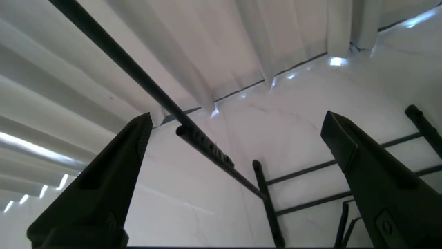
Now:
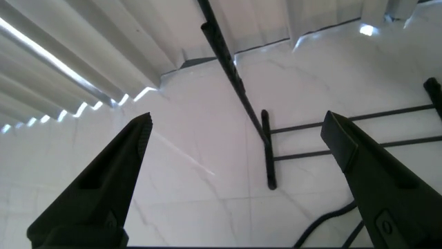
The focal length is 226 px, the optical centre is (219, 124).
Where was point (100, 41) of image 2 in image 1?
[73, 118]
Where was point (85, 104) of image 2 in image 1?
[67, 176]
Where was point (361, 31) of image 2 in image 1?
[331, 64]
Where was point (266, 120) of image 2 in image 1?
[260, 170]
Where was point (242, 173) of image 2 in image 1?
[245, 234]
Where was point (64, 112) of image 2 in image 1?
[45, 187]
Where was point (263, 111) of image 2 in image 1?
[254, 161]
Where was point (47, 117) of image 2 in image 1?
[27, 197]
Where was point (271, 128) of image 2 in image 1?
[266, 179]
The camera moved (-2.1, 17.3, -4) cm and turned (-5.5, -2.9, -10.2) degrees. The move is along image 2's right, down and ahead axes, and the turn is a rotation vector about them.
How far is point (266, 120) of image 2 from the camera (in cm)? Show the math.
Match in image 1: (260, 170)
Lens distortion: small
Without the rotation = (260, 170) rotated by (5.5, 2.9, 10.2) degrees = (264, 156)
Shift in y = 156 − 120 = 36 px
Pixels from centre = 156 − 124 = 32 px
Depth = (focal length × move down − pixels from centre × move ahead) ÷ shift = (226 × 17.3 − 32 × (-4)) ÷ 36 = (3909.8 − (-128)) ÷ 36 = 4037.8 ÷ 36 = 112.2 cm
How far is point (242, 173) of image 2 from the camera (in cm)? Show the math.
Match in image 1: (245, 234)
Lens distortion: small
Without the rotation = (245, 234) rotated by (5.5, 2.9, 10.2) degrees = (238, 213)
Shift in y = 213 − 173 = 40 px
Pixels from centre = 213 − 124 = 89 px
Depth = (focal length × move down − pixels from centre × move ahead) ÷ shift = (226 × 17.3 − 89 × (-4)) ÷ 40 = (3909.8 − (-356)) ÷ 40 = 4265.8 ÷ 40 = 106.6 cm
